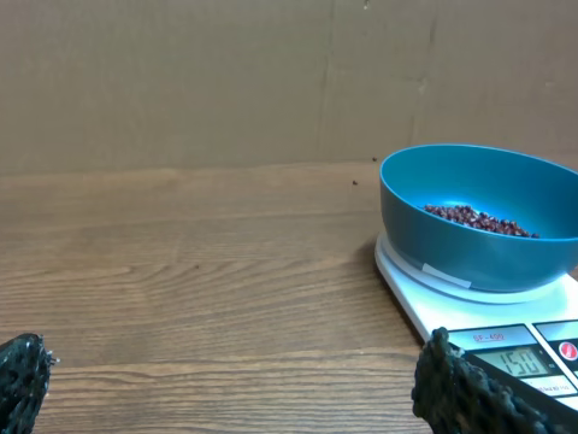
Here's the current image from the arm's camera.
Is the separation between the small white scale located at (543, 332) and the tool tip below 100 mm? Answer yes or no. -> no
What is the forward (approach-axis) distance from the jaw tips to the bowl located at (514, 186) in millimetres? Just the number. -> 273
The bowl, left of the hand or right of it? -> right
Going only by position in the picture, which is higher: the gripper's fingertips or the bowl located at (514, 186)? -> the bowl located at (514, 186)
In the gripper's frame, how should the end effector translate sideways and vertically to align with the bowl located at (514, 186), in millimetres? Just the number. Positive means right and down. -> [262, 63]
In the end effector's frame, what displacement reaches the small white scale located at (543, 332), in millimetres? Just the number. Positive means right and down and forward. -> [224, 127, 147]
